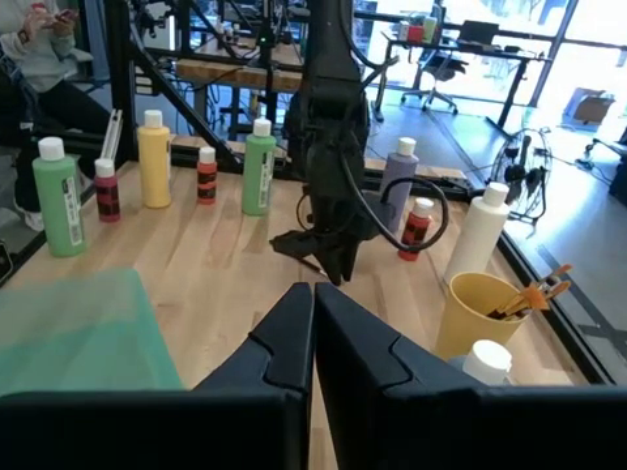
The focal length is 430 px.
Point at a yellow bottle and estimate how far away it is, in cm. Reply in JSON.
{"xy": [154, 135], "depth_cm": 66.4}
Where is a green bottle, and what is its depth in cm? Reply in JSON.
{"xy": [55, 169], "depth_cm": 53.3}
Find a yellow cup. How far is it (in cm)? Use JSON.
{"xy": [482, 293], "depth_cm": 47.7}
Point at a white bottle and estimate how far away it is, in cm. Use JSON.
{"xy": [487, 214], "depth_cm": 55.7}
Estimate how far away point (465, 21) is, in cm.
346.4
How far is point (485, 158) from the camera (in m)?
3.41
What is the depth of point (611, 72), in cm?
415.9
